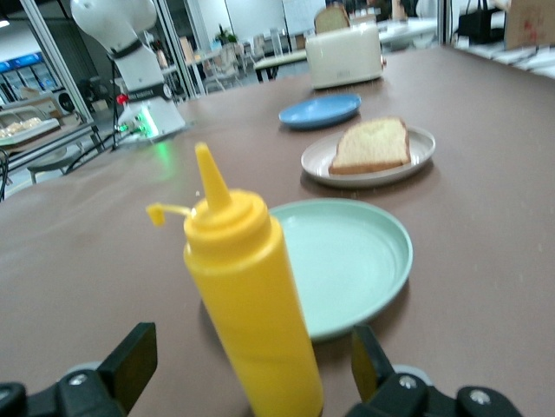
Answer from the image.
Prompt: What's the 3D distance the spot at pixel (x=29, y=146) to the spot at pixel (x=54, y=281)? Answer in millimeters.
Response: roughly 1588 mm

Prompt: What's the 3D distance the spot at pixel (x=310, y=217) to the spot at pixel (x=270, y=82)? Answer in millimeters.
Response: roughly 1234 mm

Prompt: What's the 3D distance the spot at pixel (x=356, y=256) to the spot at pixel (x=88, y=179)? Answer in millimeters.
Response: roughly 716 mm

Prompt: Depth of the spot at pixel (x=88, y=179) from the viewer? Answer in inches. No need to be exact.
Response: About 31 in from the camera.

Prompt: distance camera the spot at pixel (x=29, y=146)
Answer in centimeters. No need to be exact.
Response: It's about 164 cm away.

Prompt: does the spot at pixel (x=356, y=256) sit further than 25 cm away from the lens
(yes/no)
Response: Yes

